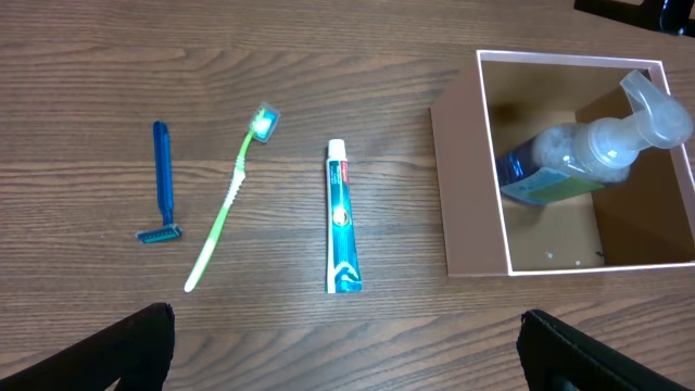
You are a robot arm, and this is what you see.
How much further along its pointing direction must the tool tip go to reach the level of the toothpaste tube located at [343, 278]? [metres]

The approach-axis offset between the TCP and the toothpaste tube located at [343, 278] is 0.185 metres.

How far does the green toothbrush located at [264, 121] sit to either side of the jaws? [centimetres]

The left/right gap between the gripper fingers and the green toothbrush located at [264, 121] measures 8.2 centimetres left.

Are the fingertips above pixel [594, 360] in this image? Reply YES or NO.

YES.

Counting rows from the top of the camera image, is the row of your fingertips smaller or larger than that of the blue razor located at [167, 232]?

The row number is larger for the fingertips.

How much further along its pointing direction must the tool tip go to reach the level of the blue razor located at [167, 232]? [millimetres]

Looking down the gripper's axis, the fingertips are behind the blue razor located at [167, 232] by 190 millimetres.

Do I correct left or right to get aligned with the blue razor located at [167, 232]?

To bring the tool in line with the blue razor located at [167, 232], nudge it left.

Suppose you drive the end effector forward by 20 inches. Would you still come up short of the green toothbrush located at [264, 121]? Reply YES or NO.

NO

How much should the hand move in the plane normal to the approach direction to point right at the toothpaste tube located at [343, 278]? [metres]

To center the toothpaste tube located at [343, 278] on the tool axis, the gripper moves 0.004 metres left and 0.136 metres down.

